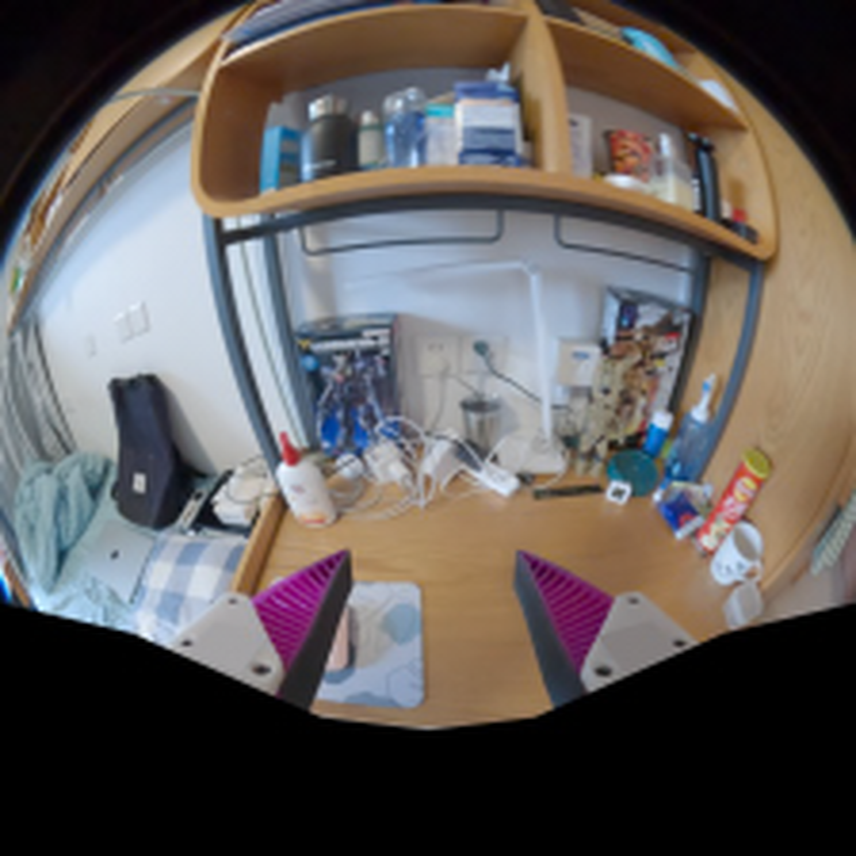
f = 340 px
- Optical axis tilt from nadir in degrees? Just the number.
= 54
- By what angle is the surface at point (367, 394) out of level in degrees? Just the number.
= 89
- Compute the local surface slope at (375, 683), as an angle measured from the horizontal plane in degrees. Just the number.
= 1
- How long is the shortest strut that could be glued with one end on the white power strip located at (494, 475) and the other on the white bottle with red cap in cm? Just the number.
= 26.8
